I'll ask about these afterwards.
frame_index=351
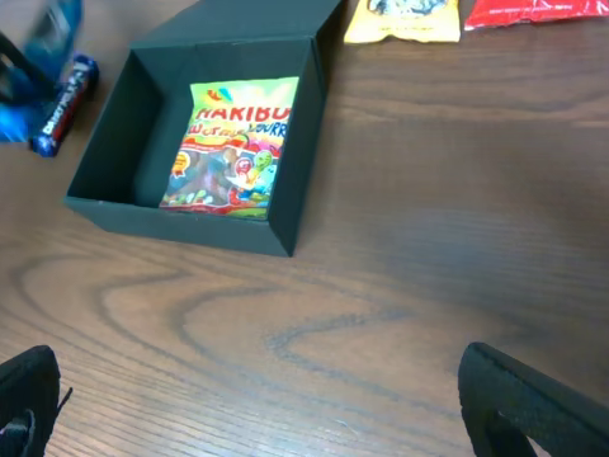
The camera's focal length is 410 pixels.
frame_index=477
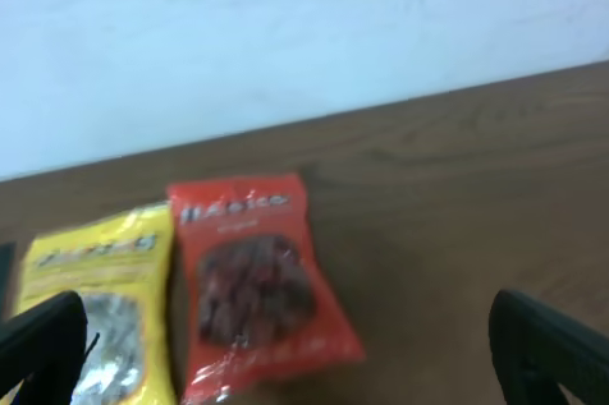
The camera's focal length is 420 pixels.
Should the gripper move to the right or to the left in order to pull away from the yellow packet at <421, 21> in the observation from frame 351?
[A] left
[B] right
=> [A]
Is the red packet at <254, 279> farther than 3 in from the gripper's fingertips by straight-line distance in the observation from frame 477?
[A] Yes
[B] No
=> [A]
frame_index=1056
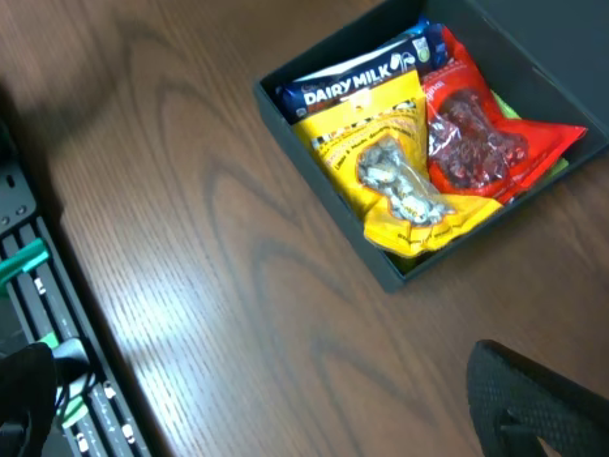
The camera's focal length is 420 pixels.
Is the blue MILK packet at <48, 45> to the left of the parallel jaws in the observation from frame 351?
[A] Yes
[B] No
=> [A]
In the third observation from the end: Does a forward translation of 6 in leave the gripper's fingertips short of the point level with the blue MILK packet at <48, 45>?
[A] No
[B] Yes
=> [B]
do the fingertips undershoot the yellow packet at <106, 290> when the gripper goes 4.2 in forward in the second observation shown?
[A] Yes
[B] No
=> [A]
